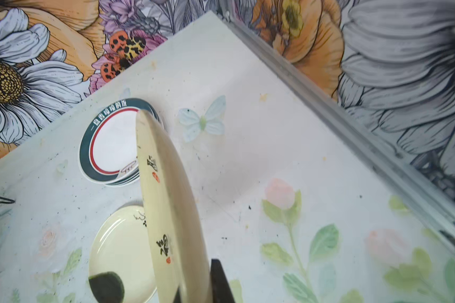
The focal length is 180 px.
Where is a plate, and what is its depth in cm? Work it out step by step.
Location: (108, 151)
Endpoints: (97, 182), (137, 98)
Apparent span = sqrt((137 - 97)**2 + (182 - 98)**2) = 93 px
True span ~ 18.2 cm
Depth = focal length * true span / apparent span = 180 * 18.2 / 93 = 35.2 cm
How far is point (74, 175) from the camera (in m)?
0.418
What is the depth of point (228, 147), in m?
0.326
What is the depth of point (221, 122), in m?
0.348
